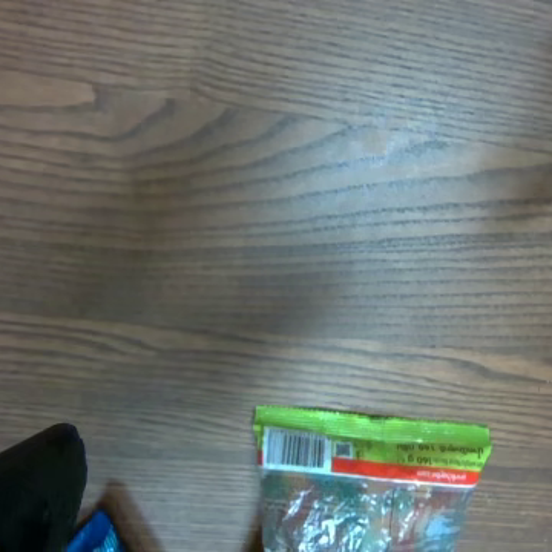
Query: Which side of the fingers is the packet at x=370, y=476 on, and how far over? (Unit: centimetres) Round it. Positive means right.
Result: +2
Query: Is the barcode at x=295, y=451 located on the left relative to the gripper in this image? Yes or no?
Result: Yes
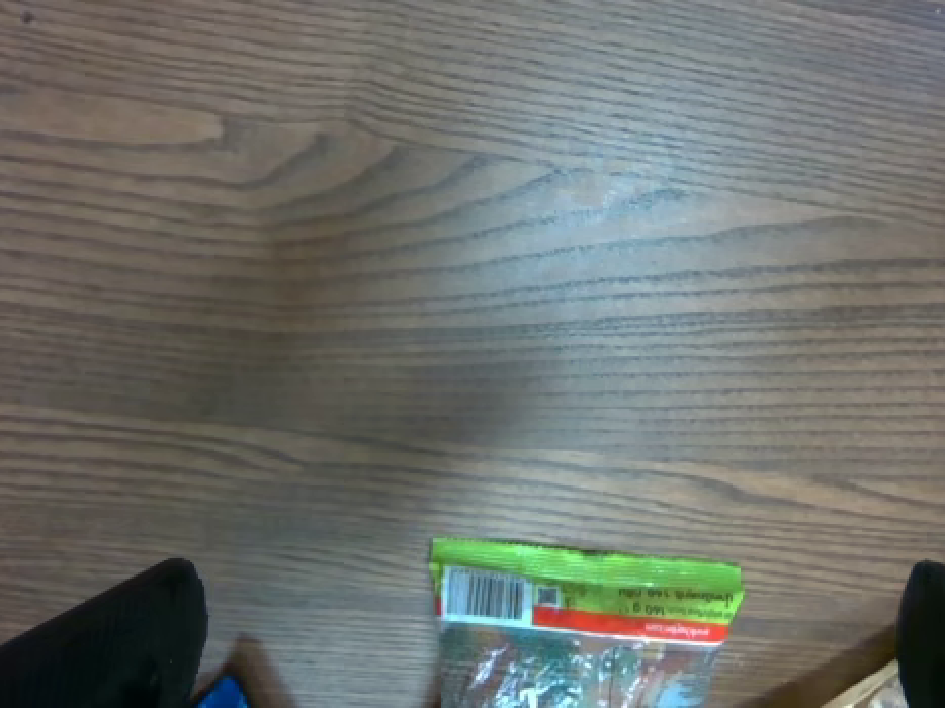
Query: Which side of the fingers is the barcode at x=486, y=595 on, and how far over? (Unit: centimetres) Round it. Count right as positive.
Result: -2
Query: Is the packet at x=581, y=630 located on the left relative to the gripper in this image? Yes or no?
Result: No
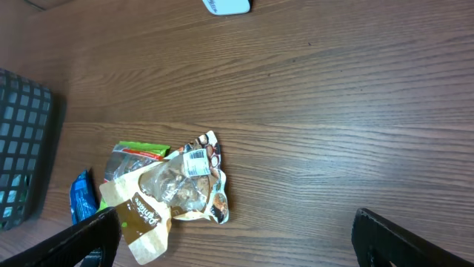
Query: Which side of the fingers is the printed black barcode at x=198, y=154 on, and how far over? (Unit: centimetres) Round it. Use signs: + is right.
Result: -6
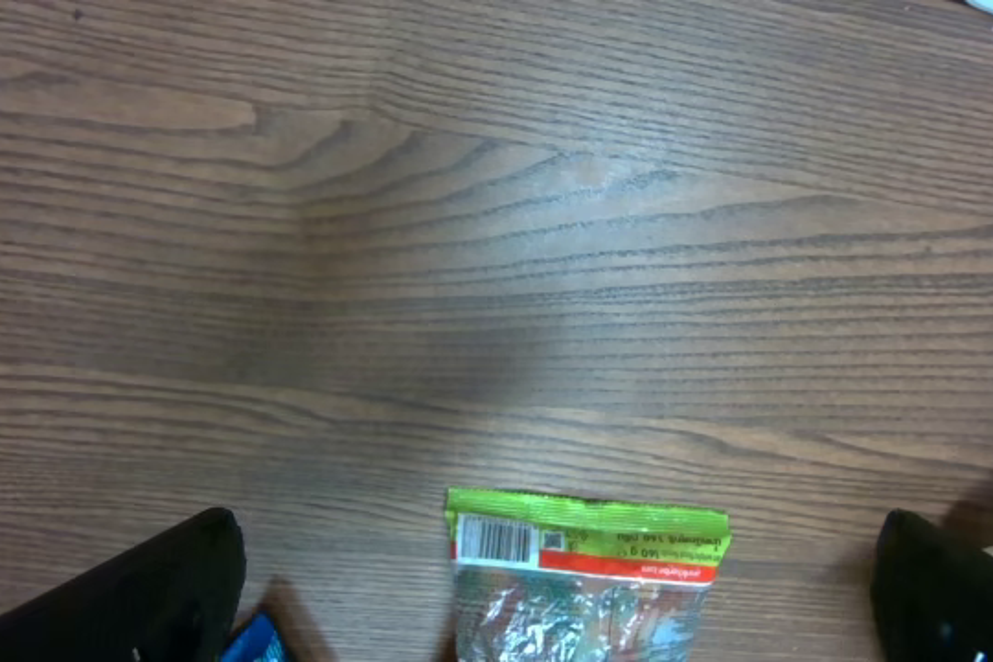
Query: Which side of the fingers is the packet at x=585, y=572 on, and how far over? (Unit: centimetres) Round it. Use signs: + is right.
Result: +2
